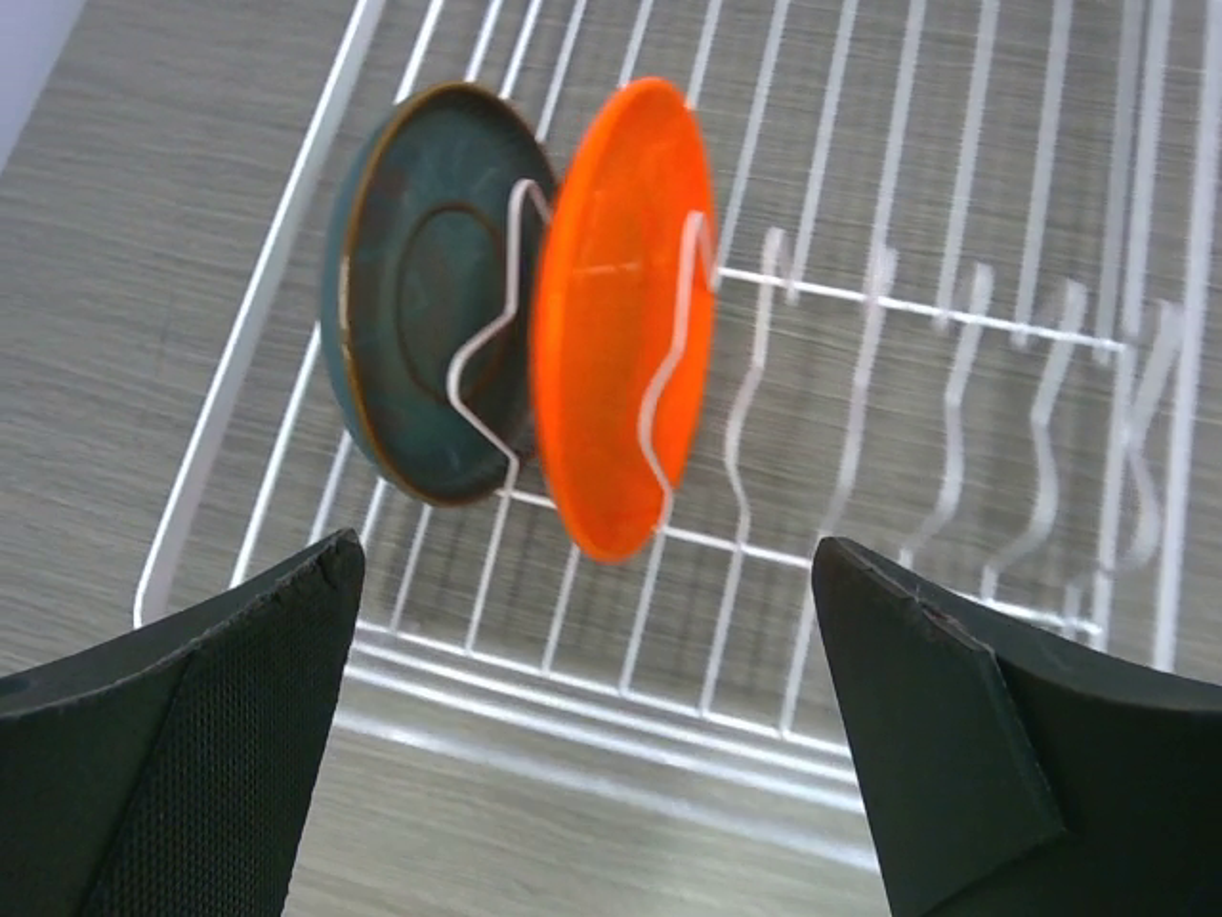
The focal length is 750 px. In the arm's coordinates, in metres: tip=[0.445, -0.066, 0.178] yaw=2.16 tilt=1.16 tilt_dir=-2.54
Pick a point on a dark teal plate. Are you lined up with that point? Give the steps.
Dark teal plate: pixel (413, 272)
Spot straight below the gripper: (617, 618)
Gap right in the picture ≈ -0.061 m
Gap up in the picture ≈ 0.100 m
Picture right, in the arm's axes = (cos(yaw), sin(yaw)) = (cos(2.16), sin(2.16)) = (-0.556, 0.831)
Picture up, in the arm's axes = (-sin(yaw), cos(yaw)) = (-0.831, -0.556)
Move = gap right × picture right + gap up × picture up = -0.061 × (-0.556, 0.831) + 0.100 × (-0.831, -0.556) = (-0.049, -0.106) m
New position = tip + move = (0.445, -0.066) + (-0.049, -0.106) = (0.396, -0.172) m
Distance to move = √((-0.049)² + (-0.106)²) = 0.117 m
Lined up (within 0.02 m)? 0.117 ≥ 0.02, so no
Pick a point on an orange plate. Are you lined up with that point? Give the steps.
Orange plate: pixel (638, 176)
Spot straight below the gripper: (617, 618)
Gap right in the picture ≈ 0.010 m
Gap up in the picture ≈ 0.125 m
Picture right, in the arm's axes = (cos(yaw), sin(yaw)) = (cos(2.16), sin(2.16)) = (-0.556, 0.831)
Picture up, in the arm's axes = (-sin(yaw), cos(yaw)) = (-0.831, -0.556)
Move = gap right × picture right + gap up × picture up = 0.010 × (-0.556, 0.831) + 0.125 × (-0.831, -0.556) = (-0.109, -0.061) m
New position = tip + move = (0.445, -0.066) + (-0.109, -0.061) = (0.336, -0.127) m
Distance to move = √((-0.109)² + (-0.061)²) = 0.125 m
Lined up (within 0.02 m)? 0.125 ≥ 0.02, so no
